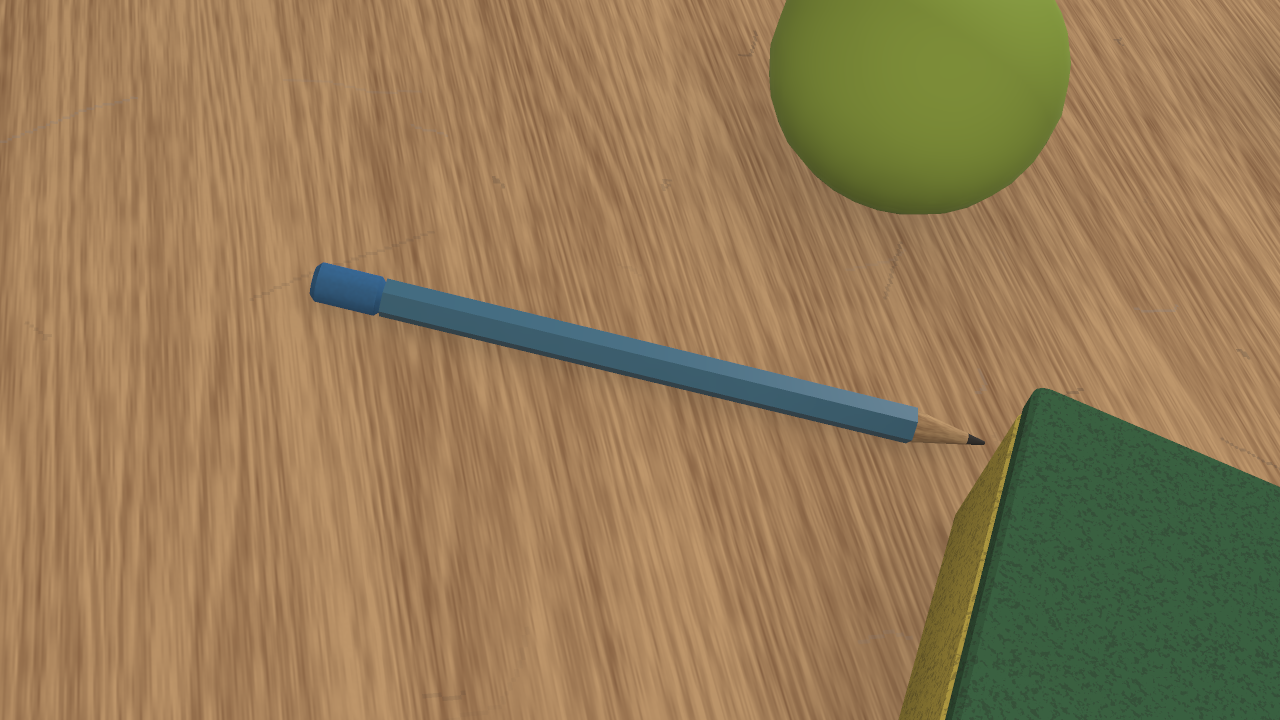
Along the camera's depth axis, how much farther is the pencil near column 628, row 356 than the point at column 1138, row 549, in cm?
4.8

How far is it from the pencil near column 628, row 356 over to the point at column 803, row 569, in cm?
5.3

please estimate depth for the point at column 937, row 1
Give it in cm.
30.7

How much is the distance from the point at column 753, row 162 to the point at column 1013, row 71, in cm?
6.6

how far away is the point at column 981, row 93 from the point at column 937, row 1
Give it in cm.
2.0

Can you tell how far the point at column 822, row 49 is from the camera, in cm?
31.5

